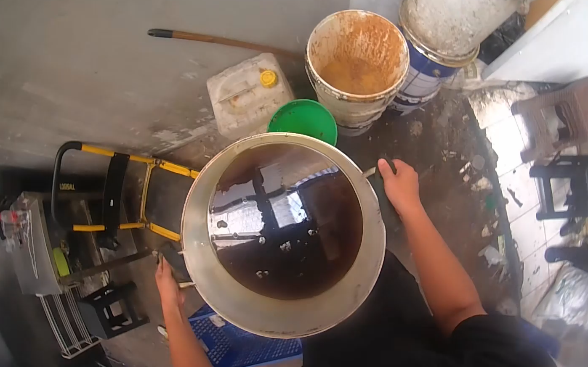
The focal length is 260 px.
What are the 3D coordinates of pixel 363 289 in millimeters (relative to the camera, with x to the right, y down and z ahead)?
(143, 230, 509)

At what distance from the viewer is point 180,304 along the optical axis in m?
0.515

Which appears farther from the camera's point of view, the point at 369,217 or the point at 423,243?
the point at 369,217

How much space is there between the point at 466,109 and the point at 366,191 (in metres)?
1.155

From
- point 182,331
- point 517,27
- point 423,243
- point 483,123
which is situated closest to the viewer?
point 423,243

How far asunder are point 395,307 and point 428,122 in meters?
1.105

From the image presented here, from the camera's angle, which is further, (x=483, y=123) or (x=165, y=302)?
(x=483, y=123)

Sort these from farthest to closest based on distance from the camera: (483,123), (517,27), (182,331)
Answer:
1. (483,123)
2. (517,27)
3. (182,331)

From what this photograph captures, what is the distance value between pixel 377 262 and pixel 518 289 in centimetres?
142.3

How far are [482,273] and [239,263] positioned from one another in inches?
56.33

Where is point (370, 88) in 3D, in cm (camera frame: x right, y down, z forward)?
(29.5, -36.4, 92.3)

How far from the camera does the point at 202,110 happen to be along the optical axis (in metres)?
1.165

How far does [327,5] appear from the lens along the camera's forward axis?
679 mm

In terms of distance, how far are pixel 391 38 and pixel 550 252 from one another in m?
1.656

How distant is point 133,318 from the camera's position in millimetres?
1371

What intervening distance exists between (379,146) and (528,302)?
1.456m

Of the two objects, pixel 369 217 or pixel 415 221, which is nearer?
pixel 415 221

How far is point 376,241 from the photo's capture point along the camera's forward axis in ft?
1.729

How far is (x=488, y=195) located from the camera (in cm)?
122.3

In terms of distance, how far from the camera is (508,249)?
3.703ft

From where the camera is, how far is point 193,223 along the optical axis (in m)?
0.618

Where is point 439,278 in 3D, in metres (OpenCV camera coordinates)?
(0.233, 0.165, 0.361)

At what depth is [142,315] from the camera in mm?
1482
